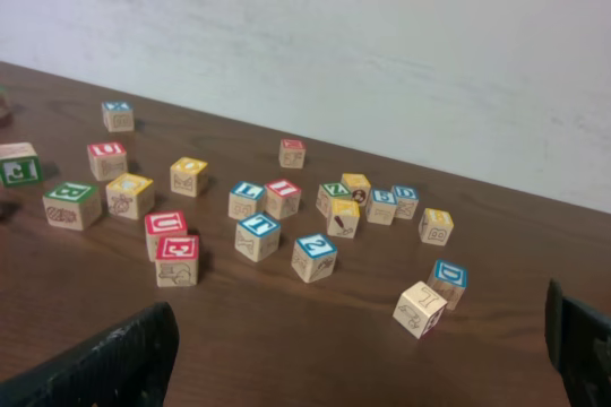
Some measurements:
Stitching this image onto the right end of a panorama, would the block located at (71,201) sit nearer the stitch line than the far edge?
yes
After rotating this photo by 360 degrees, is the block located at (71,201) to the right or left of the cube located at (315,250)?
left
